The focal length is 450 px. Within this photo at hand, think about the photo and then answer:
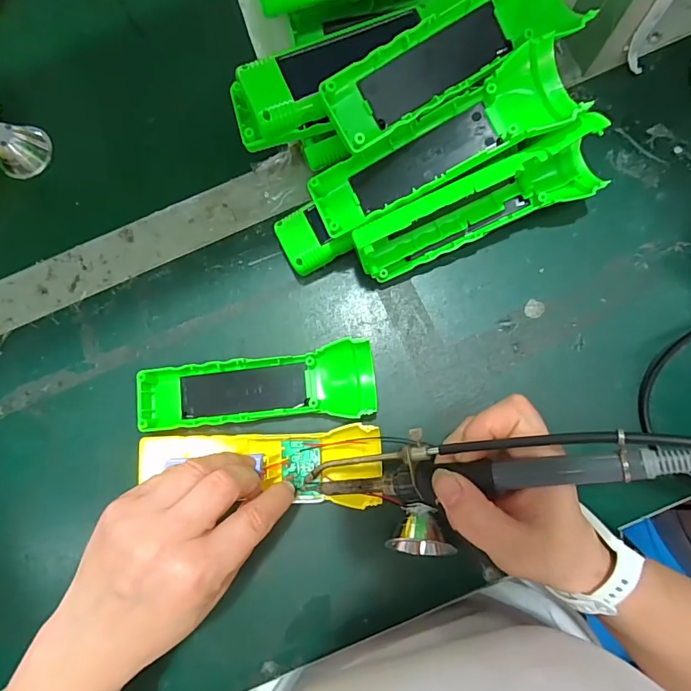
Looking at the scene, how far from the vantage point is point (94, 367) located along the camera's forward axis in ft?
1.08

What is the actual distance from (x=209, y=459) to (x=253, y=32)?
0.932 feet

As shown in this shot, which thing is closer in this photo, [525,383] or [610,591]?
[610,591]

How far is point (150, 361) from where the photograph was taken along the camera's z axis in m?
0.33

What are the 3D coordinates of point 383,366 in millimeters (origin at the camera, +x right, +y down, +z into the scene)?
(27, 15, 319)

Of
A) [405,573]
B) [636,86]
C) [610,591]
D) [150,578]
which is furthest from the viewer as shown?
[636,86]

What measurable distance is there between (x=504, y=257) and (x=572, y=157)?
78 millimetres

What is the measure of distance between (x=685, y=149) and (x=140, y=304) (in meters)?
0.42

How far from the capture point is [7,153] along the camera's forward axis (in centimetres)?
34.2

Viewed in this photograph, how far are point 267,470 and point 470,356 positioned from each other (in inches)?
6.33

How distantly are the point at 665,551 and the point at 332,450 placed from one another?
973 mm

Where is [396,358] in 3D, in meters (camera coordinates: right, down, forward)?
(0.036, 0.009, 0.320)

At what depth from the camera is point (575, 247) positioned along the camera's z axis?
1.055ft

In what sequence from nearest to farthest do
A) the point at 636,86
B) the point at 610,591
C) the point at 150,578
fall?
the point at 150,578 → the point at 610,591 → the point at 636,86

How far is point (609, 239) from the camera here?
32.2cm

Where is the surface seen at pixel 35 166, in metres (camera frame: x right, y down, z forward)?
(-0.248, -0.144, 0.357)

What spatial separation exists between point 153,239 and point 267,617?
0.929 feet

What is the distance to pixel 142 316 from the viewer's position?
33.2 cm

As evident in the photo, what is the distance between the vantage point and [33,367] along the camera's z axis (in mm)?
332

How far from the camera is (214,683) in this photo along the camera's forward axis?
0.988 ft

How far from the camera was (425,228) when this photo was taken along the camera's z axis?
30.6 cm

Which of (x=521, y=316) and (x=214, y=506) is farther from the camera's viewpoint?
(x=521, y=316)

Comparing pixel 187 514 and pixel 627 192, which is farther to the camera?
pixel 627 192
